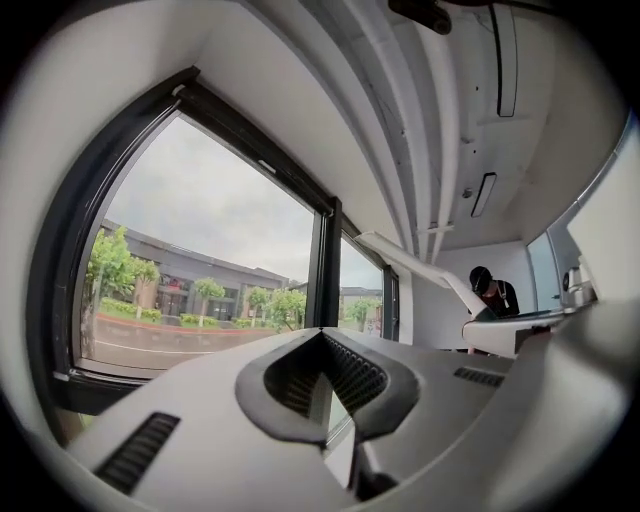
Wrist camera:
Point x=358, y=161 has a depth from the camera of 0.611 m.
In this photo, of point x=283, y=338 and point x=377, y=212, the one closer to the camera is point x=283, y=338.
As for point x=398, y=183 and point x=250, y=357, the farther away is point x=398, y=183.
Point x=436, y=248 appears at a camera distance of 2.001 m.
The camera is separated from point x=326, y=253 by 0.759 m.
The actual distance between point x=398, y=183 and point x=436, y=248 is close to 1.658 m.
